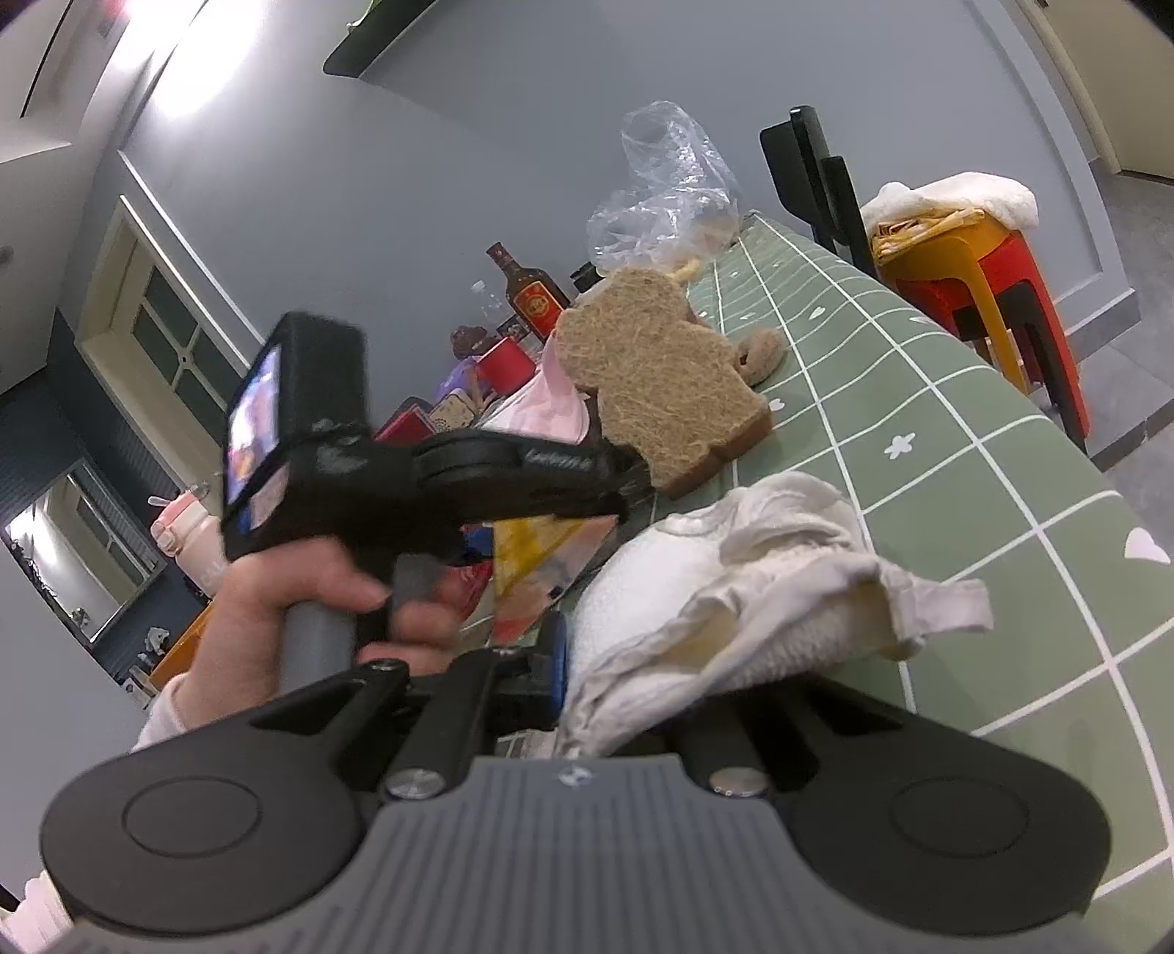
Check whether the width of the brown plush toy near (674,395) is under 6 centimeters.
no
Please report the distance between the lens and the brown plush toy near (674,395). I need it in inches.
10.1 inches
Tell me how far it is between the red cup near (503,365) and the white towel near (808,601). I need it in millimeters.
974 millimeters
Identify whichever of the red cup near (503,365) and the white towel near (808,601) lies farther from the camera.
the red cup
